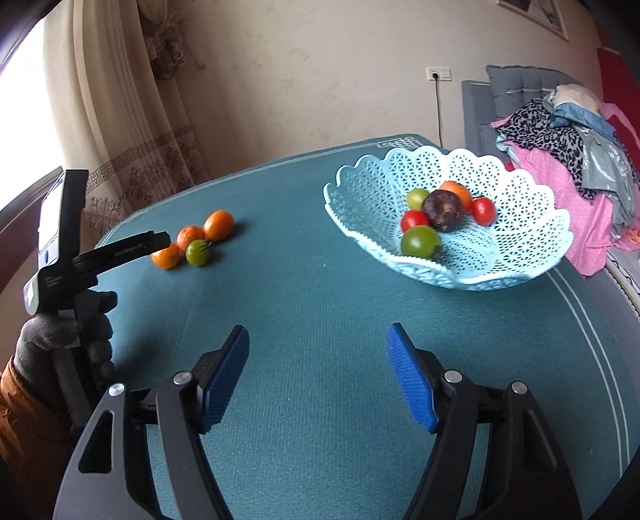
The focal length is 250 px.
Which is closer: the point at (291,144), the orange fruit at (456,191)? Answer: the orange fruit at (456,191)
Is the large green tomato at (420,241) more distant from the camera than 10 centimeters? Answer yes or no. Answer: yes
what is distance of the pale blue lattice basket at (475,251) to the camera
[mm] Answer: 185 millimeters
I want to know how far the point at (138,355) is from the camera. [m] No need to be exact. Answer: 0.18 meters
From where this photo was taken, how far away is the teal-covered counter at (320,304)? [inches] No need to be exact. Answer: 7 inches
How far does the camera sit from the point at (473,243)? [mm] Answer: 192 millimeters
